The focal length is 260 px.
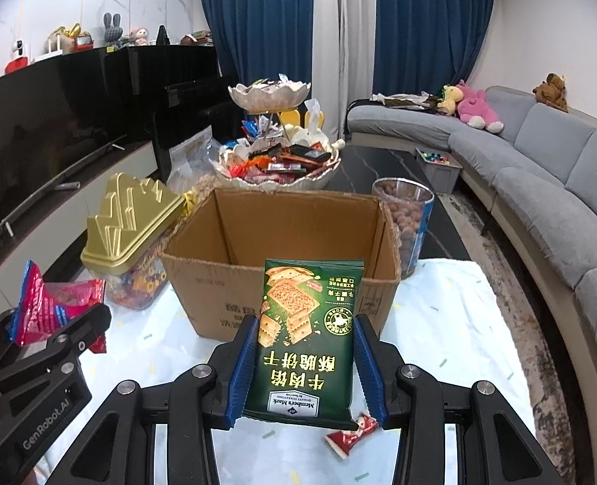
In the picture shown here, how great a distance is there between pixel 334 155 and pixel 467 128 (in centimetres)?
165.2

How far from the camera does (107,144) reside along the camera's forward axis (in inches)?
51.47

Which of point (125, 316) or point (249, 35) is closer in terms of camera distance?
point (125, 316)

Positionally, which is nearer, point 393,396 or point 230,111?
point 393,396

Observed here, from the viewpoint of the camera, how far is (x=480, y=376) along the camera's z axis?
0.822 ft

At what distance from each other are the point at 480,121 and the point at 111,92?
267.2 cm

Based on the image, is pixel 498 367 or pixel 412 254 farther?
pixel 412 254

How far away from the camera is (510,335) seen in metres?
0.294

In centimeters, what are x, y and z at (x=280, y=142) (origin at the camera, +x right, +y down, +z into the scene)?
(-4.7, -26.2, 66.0)

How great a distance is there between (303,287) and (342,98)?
2.521m

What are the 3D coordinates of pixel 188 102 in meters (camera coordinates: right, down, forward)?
(-0.775, -0.988, 1.566)

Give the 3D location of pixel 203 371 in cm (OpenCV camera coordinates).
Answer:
(-3.0, 4.1, 7.3)

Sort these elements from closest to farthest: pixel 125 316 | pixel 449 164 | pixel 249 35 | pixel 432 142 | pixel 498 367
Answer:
1. pixel 498 367
2. pixel 125 316
3. pixel 449 164
4. pixel 432 142
5. pixel 249 35

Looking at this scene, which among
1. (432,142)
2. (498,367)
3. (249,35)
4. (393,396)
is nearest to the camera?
(393,396)

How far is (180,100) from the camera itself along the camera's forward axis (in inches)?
57.15

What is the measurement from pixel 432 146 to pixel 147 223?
1832 mm

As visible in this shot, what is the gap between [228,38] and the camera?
1.971 m

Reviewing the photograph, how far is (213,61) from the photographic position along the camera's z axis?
2.171 m

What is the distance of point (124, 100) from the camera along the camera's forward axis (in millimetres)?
1325

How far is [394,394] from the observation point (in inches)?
2.55

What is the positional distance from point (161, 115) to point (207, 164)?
50.53 inches

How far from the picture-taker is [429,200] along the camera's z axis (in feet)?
1.204

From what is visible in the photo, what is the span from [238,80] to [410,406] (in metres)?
2.804
